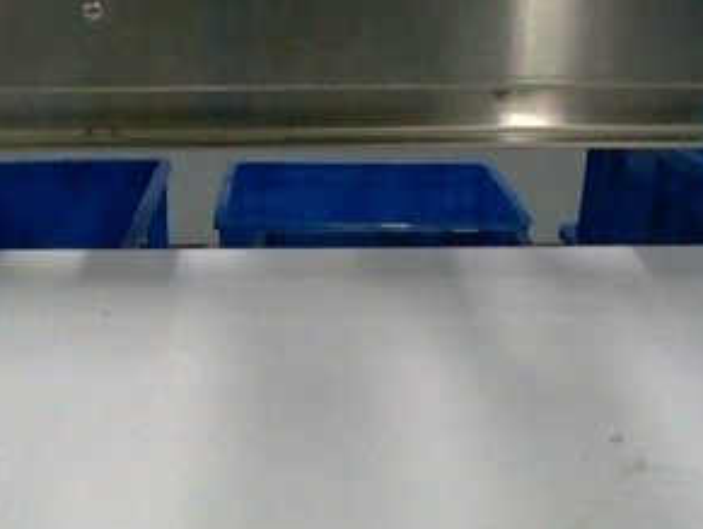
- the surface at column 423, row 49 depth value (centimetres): 48.9
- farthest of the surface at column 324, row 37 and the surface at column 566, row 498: surface at column 324, row 37
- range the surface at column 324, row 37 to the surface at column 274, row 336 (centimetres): 15.2
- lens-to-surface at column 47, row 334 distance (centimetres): 49.6
